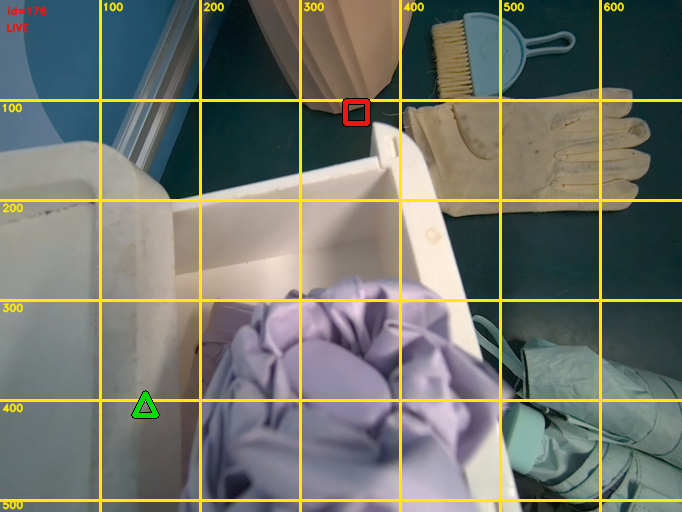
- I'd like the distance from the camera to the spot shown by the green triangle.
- about 3.2 inches
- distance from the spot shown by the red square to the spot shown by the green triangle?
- about 15.4 inches
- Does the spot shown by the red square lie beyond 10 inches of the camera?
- yep
